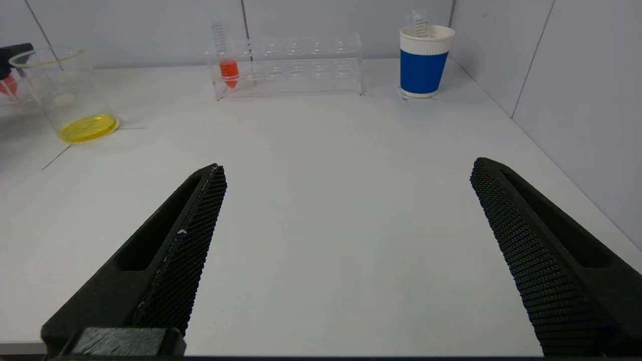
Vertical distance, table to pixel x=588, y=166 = 0.02 m
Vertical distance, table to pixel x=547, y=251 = 0.15 m
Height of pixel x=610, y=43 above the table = 0.12 m
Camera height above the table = 0.22 m
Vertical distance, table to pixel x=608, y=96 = 0.09 m
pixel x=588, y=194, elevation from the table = 0.00 m
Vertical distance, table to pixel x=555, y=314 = 0.14 m
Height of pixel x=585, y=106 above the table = 0.07 m
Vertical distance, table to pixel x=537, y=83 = 0.06 m
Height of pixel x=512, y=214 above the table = 0.15 m
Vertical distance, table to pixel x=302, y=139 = 0.00 m
